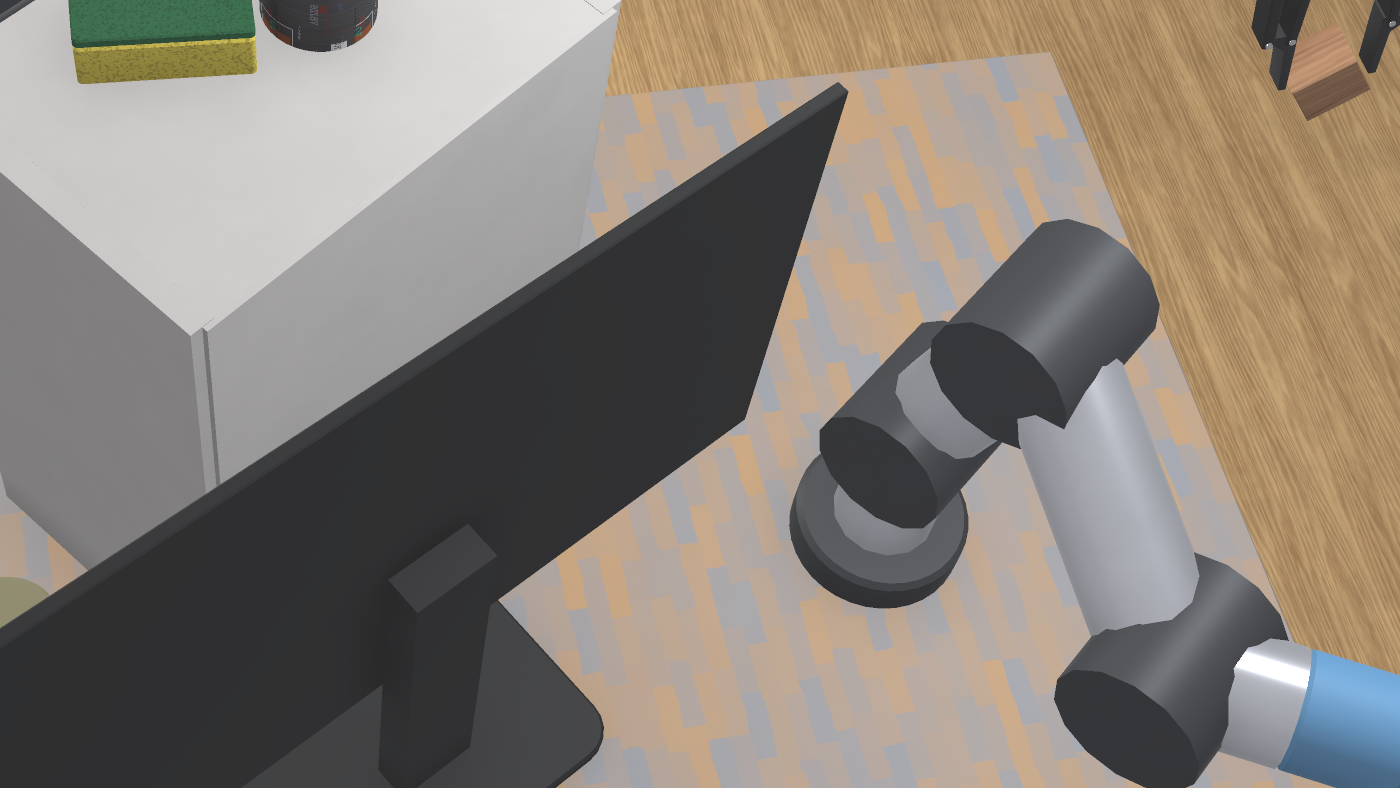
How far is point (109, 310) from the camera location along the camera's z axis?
3.602 ft

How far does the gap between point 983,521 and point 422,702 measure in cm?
47.7

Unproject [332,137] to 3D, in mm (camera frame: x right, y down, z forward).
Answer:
(-190, -132, 1120)

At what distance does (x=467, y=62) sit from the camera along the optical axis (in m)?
1.158

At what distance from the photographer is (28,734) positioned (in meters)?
0.982

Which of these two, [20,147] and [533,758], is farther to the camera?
[533,758]

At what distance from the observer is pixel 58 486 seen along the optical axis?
4.464 feet

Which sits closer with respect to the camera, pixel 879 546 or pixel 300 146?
pixel 300 146

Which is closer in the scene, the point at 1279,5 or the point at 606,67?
the point at 606,67

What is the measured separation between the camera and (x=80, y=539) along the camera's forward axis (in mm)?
1404

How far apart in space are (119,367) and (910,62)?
6.407 ft

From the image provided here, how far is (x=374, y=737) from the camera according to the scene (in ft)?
4.581

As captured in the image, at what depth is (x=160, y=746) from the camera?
110.3 centimetres

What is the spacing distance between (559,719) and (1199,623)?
0.435 meters

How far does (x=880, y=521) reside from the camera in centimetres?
145.7

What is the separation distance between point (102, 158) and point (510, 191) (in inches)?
9.47

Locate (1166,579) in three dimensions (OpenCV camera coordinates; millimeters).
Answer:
(262, 104, 1218)
